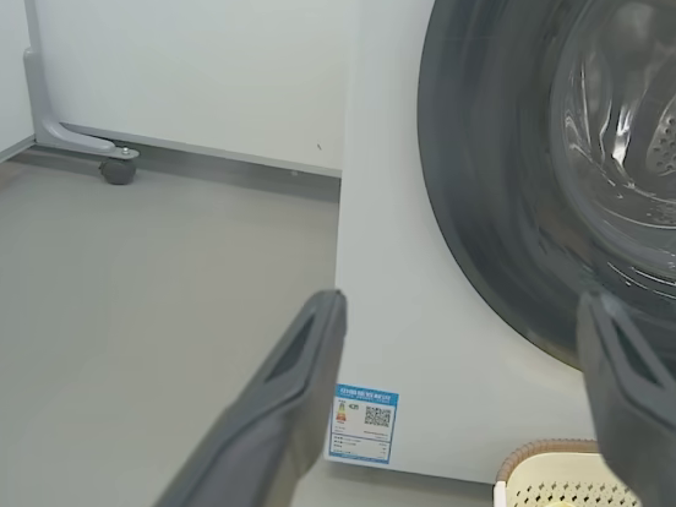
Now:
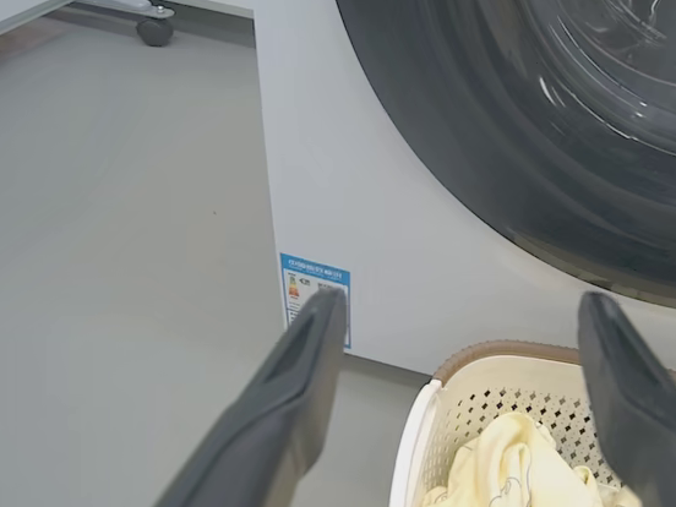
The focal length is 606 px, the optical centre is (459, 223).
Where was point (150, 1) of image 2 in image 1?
[113, 143]
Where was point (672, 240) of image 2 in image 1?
out of view
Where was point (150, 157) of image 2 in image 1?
[141, 297]
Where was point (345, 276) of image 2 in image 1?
[394, 397]
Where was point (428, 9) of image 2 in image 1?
[497, 188]
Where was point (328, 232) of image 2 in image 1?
[382, 361]
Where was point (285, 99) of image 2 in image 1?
[359, 255]
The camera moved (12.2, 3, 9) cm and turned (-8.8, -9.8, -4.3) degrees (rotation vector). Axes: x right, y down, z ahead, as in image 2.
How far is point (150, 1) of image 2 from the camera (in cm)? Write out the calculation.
Match in image 1: (113, 143)
Lens distortion: small
Without the rotation = (113, 143) rotated by (8.8, 9.8, 4.3) degrees = (240, 34)
Parallax in x = 240 - 150 = 90 px
Pixels from centre = 240 - 459 = -219 px
Depth = (focal length × move right - pixels from centre × move ahead) / parallax = (606 × 12.2 - (-219) × 9) / 90 = (7393.2 - (-1971)) / 90 = 9364.2 / 90 = 104.0 cm
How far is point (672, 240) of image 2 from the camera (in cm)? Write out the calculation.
Match in image 1: out of view, so can't triangulate
Depth ≈ 37.4 cm
